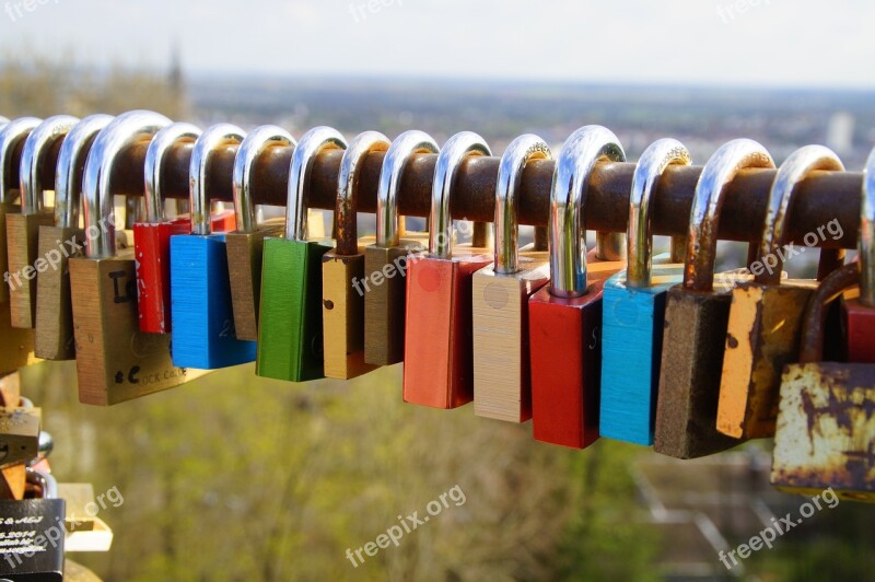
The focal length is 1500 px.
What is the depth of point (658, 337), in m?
0.357
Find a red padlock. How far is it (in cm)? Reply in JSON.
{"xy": [570, 301], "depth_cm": 36.8}
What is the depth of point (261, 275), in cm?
41.2
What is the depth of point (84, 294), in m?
0.430
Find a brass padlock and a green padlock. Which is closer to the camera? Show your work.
Brass padlock: at (699, 318), depth ≈ 34.6 cm
Green padlock: at (295, 278), depth ≈ 40.4 cm
Compare the depths: 34.6 < 40.4
Closer to the camera: brass padlock
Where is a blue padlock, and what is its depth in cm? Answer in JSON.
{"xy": [639, 310], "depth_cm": 35.6}
